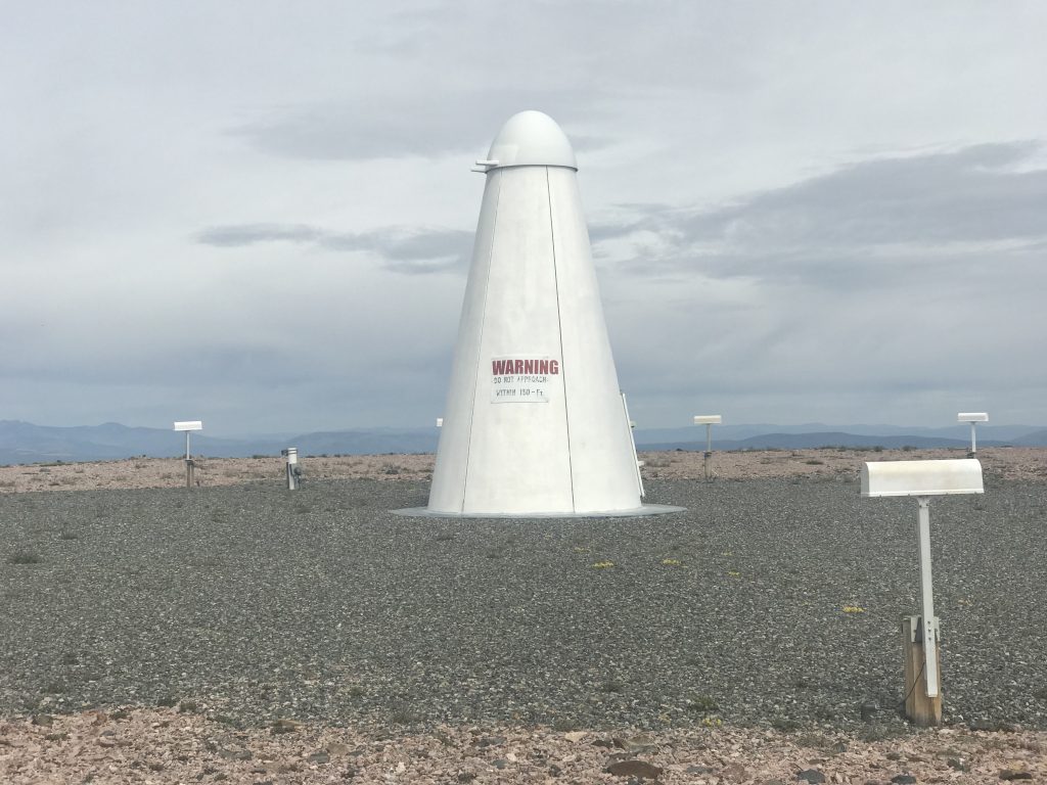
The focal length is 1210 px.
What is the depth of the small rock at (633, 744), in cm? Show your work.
Edge pixels: (614, 746), (654, 744)
True size ≈ 25.8 cm
Size in the image = √((654 − 614)² + (746 − 744)²) = 40 px
Distance from the camera = focal length × true size ÷ size in the image = 1210 × 25.8 ÷ 40 = 780.5 cm
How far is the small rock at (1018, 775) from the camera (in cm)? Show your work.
Edge pixels: (998, 775), (1033, 775)
True size ≈ 20.6 cm
Size in the image = 1033 − 998 = 35 px
Distance from the camera = focal length × true size ÷ size in the image = 1210 × 20.6 ÷ 35 = 712.2 cm
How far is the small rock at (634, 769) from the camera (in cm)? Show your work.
Edge pixels: (607, 766), (662, 772)
True size ≈ 33.6 cm
Size in the image = √((662 − 607)² + (772 − 766)²) = 55 px
Distance from the camera = focal length × true size ÷ size in the image = 1210 × 33.6 ÷ 55 = 739.2 cm
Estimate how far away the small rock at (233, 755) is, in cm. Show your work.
Edge pixels: (218, 753), (252, 755)
True size ≈ 22.4 cm
Size in the image = √((252 − 218)² + (755 − 753)²) = 34 px
Distance from the camera = focal length × true size ÷ size in the image = 1210 × 22.4 ÷ 34 = 797.2 cm
